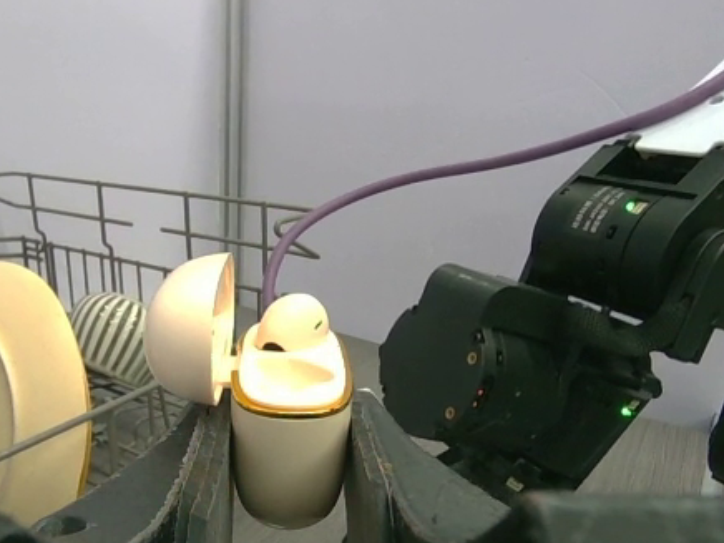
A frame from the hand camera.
> So how far away from us is point (425, 208) in this picture?
A: 170.8 centimeters
B: 89.1 centimeters
B
> How far apart, point to point, are point (226, 248) and point (425, 208)?
A: 35.7 centimeters
B: 18.9 centimeters
C: 127.2 centimeters
D: 67.4 centimeters
A
> which of point (226, 248) and point (537, 15) does the camera see from farther away
A: point (537, 15)
B: point (226, 248)
B
> How far into the scene is point (316, 316), counting from the camera?
A: 8.2 centimeters
B: 5.2 centimeters
C: 3.3 centimeters
D: 13.0 centimeters
D
> From where this photo was taken, how far away is point (673, 362)?
A: 78.3 centimeters
B: 216.4 centimeters
C: 130.2 centimeters
D: 47.1 centimeters
A
> Where along the depth axis is point (704, 329), counting from the camera?
A: 13.0 centimeters
B: 27.2 centimeters
C: 56.7 centimeters
B
